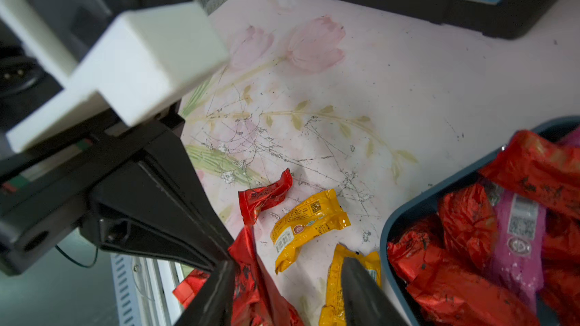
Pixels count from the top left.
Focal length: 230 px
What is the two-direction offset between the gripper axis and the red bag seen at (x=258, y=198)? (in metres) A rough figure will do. It's 0.04 m left and 0.12 m down in the gripper's frame.
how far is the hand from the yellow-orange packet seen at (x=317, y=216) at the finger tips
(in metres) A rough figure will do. My estimate: 0.19 m.
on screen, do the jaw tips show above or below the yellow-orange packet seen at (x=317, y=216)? The jaw tips appear below the yellow-orange packet seen at (x=317, y=216) in the 2D image.
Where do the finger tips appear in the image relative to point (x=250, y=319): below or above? The finger tips appear above point (x=250, y=319) in the image.
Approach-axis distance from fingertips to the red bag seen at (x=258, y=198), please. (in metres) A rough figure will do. The red bag seen at (x=258, y=198): 0.19 m.
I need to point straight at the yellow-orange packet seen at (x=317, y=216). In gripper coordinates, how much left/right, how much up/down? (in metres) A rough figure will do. Move 0.04 m right and 0.11 m down.
